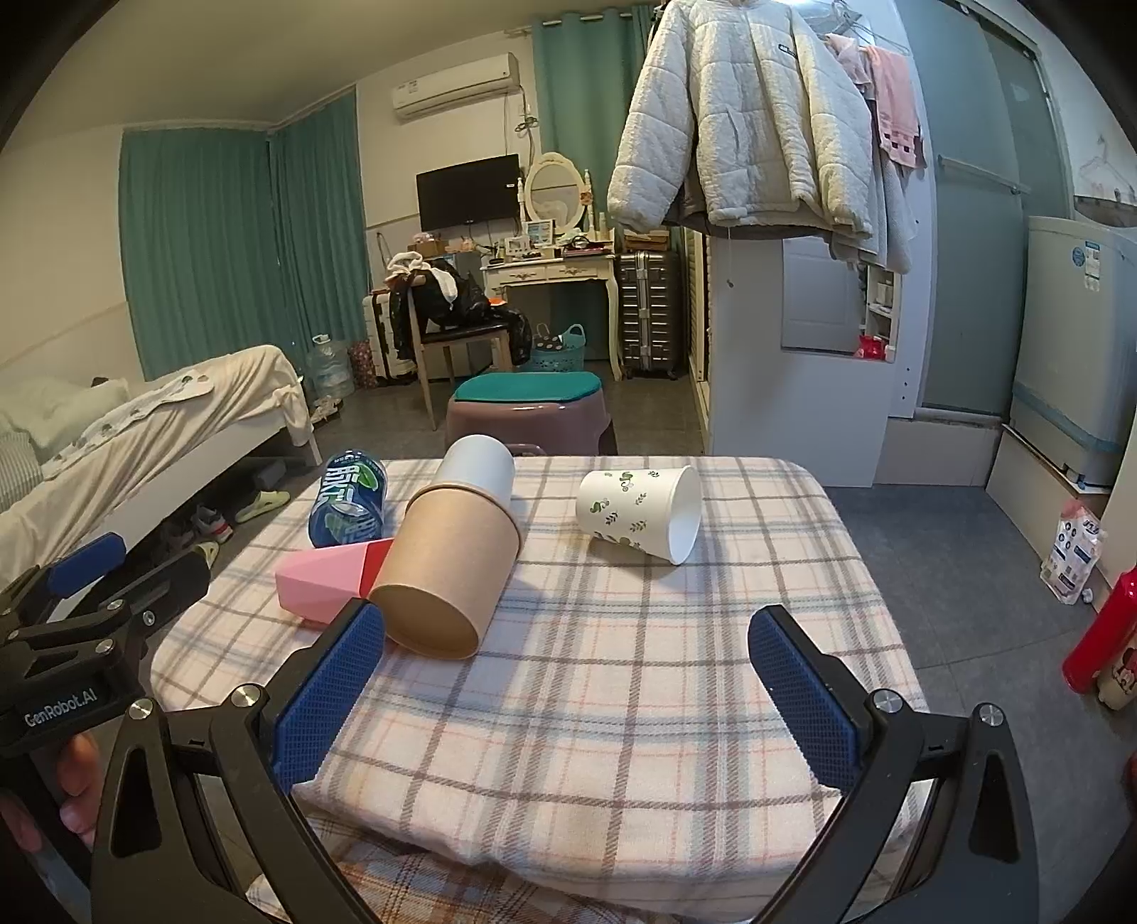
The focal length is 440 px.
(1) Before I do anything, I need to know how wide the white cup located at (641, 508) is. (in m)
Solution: roughly 0.058 m
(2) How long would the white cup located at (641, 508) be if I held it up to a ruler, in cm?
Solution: roughly 10.1 cm
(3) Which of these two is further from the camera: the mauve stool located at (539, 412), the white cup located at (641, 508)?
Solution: the mauve stool
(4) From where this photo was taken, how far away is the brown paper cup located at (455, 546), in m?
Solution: roughly 0.252 m
